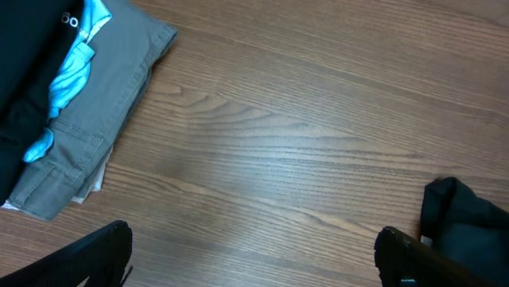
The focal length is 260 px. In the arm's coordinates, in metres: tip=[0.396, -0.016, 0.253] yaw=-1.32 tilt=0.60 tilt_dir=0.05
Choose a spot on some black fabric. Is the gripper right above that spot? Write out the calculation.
Black fabric: pixel (464, 222)
Spot straight below the gripper: (227, 193)
Error right in the picture ~ 0.324 m
Error up in the picture ~ -0.037 m
Picture right, in the arm's axes = (cos(yaw), sin(yaw)) = (cos(-1.32), sin(-1.32)) = (0.248, -0.969)
Picture up, in the arm's axes = (-sin(yaw), cos(yaw)) = (0.969, 0.248)
Move = error right * picture right + error up * picture up = 0.324 * (0.248, -0.969) + (-0.037) * (0.969, 0.248) = (0.044, -0.323) m
Target = tip + move = (0.396, -0.016) + (0.044, -0.323) = (0.440, -0.339) m
Distance to move = sqrt(0.044**2 + (-0.323)**2) = 0.326 m
Lined up (within 0.02 m)? 0.326 >= 0.02, so no
